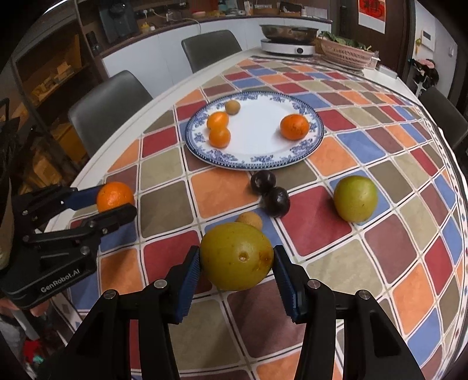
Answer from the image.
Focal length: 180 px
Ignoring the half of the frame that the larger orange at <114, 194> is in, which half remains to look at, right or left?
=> Right.
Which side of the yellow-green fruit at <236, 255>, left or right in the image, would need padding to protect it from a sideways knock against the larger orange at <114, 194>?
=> Left.
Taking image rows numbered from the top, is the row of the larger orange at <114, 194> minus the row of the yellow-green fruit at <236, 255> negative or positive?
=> Negative.
